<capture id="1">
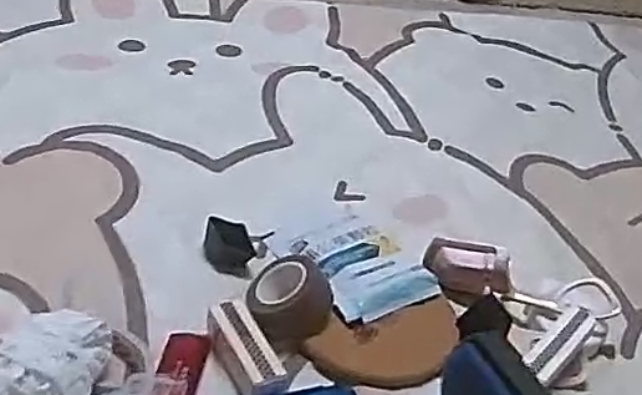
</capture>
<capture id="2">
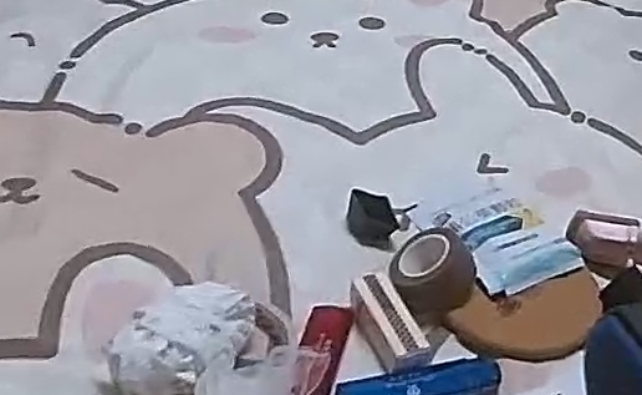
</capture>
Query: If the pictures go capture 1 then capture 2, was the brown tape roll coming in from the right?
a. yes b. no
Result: b. no
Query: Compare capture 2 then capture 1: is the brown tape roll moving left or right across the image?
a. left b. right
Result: a. left
